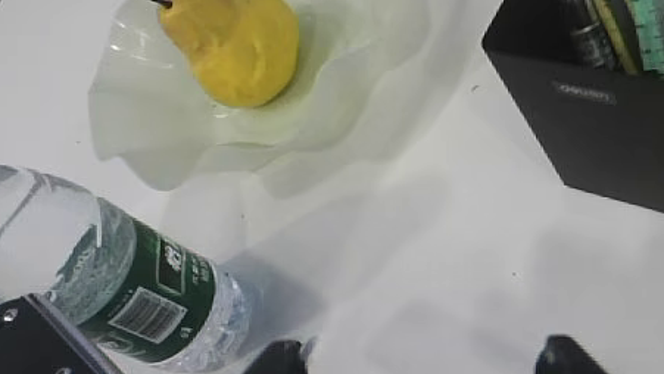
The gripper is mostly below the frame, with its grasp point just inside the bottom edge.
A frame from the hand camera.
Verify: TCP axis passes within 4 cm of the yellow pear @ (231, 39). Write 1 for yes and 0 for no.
0

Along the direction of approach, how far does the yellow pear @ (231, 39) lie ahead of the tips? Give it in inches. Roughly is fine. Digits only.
12

